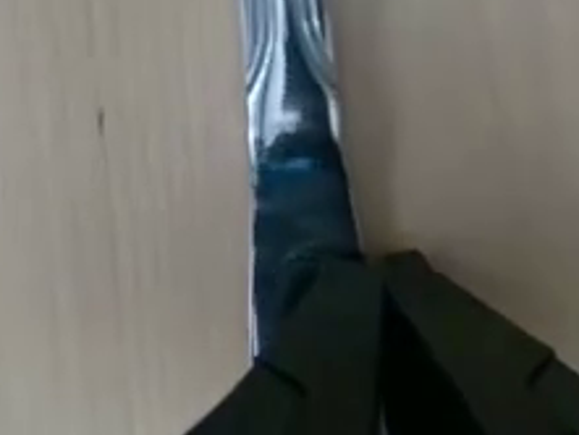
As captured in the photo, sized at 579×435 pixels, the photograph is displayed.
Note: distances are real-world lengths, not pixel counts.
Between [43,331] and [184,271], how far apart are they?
2.2cm

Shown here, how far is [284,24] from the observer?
0.333 ft

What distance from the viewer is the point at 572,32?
0.100 m

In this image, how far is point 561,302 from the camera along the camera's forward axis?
4.14 inches

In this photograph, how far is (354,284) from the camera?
0.308ft

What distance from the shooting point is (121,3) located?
0.107 m

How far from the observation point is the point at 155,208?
0.363 ft

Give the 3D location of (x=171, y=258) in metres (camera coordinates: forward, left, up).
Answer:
(0.111, 0.015, -0.005)

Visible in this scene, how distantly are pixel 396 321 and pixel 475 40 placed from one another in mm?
36

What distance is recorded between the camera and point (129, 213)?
11.1 centimetres

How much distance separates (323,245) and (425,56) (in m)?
0.026

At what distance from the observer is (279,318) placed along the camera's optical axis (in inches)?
4.19

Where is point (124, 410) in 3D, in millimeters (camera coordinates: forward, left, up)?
(116, 22, -25)

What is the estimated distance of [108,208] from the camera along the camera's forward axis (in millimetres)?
111

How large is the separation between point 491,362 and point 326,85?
41 millimetres

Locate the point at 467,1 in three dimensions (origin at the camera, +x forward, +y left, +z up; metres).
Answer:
(0.101, -0.021, 0.026)

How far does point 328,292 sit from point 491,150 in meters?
0.029

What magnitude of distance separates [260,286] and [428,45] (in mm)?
36
